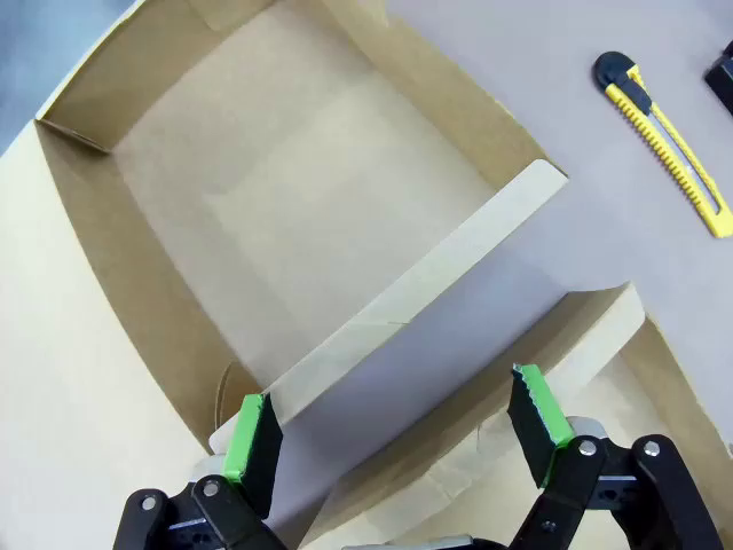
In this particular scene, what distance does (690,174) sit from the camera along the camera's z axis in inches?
8.55

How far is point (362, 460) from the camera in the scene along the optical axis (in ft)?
0.766

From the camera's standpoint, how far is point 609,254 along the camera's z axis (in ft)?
0.740

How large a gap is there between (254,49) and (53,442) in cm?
28.0

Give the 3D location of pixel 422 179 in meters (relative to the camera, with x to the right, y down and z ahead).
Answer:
(0.033, -0.061, 0.241)

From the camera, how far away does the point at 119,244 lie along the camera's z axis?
0.210 metres

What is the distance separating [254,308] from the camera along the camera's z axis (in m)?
0.249

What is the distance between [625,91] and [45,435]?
0.399 meters

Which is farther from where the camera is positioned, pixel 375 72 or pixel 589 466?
pixel 375 72

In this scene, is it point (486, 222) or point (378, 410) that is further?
point (378, 410)

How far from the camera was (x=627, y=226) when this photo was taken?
225 mm

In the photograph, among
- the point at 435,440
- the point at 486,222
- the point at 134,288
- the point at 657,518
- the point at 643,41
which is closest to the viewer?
the point at 657,518

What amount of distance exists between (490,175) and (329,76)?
126 mm

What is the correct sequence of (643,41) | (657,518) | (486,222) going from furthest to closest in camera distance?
(643,41)
(486,222)
(657,518)

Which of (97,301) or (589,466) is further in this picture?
(97,301)

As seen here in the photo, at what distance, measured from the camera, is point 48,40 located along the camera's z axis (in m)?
0.309

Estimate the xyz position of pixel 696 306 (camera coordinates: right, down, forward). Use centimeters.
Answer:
(22.0, 1.7, 21.4)

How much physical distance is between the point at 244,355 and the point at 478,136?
186mm

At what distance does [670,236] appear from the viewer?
220 millimetres

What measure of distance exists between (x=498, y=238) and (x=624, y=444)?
177mm

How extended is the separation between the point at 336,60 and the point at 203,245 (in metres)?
0.152

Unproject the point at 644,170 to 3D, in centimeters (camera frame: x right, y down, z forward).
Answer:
(18.4, -7.3, 22.5)

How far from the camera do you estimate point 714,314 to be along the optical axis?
0.211 metres
